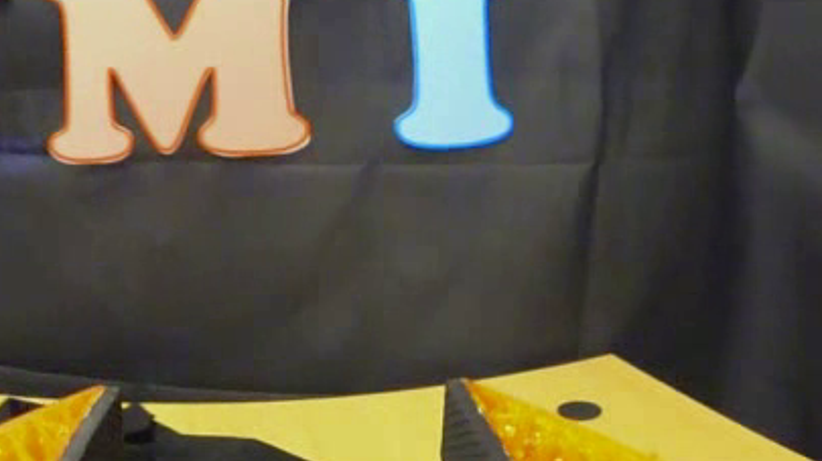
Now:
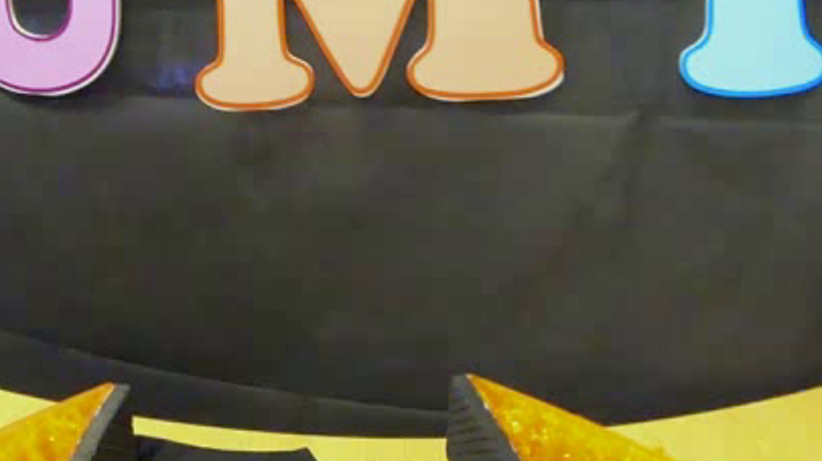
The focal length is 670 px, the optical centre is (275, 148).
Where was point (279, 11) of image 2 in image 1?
[108, 92]
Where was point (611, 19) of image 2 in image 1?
[347, 96]
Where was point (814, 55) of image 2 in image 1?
[501, 117]
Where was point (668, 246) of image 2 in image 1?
[396, 260]
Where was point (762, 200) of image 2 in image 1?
[470, 224]
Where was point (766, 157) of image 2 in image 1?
[470, 192]
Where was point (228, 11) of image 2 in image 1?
[72, 92]
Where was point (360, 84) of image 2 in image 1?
[165, 145]
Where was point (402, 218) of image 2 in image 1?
[195, 243]
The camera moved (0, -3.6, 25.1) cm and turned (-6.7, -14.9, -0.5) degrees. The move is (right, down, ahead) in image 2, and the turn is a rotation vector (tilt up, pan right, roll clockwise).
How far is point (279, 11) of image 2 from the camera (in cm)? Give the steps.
Same point in image 1: (108, 92)
Lens distortion: too large to triangulate
Depth by eye ≈ 62.8 cm
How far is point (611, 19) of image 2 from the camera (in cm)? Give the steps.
Same point in image 1: (347, 96)
Lens distortion: too large to triangulate
Depth by eye ≈ 55.1 cm
